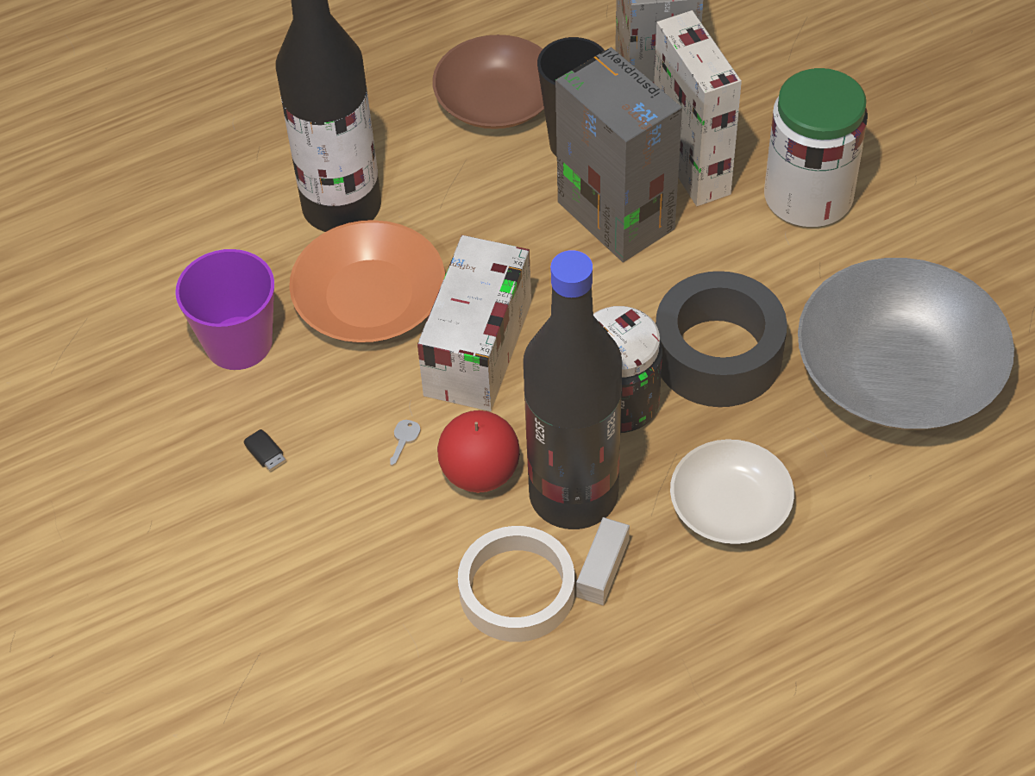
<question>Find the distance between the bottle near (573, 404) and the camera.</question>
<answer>4.7 feet</answer>
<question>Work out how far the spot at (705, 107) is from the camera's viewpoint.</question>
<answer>5.5 feet</answer>
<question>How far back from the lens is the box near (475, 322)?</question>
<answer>5.3 feet</answer>
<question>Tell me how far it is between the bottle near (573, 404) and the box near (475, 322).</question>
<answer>0.7 feet</answer>
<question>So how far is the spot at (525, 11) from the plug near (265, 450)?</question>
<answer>1.9 feet</answer>
